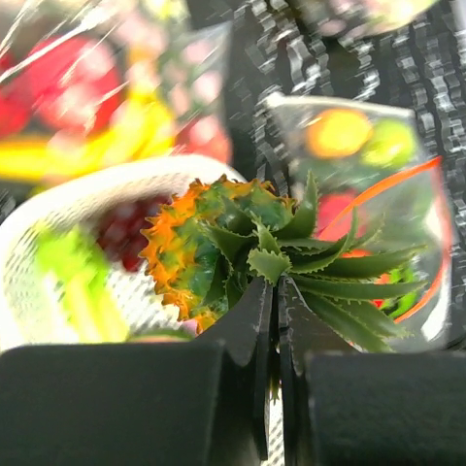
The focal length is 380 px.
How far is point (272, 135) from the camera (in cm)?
50.4
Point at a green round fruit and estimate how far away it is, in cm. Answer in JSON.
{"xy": [391, 146], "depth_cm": 51.3}
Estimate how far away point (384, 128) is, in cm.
51.9
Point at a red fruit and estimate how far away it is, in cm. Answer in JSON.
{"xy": [74, 80], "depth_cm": 29.7}
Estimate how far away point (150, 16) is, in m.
0.332
